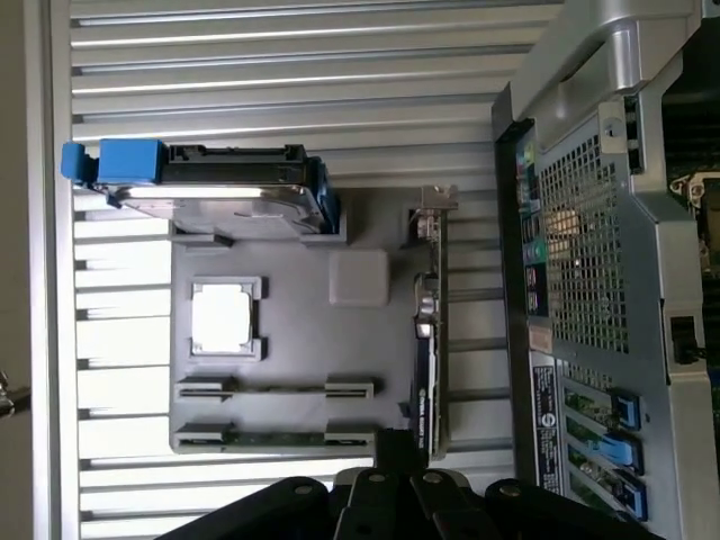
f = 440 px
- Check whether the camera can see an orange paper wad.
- nope
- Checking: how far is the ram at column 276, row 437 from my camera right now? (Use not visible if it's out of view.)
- 33.6cm
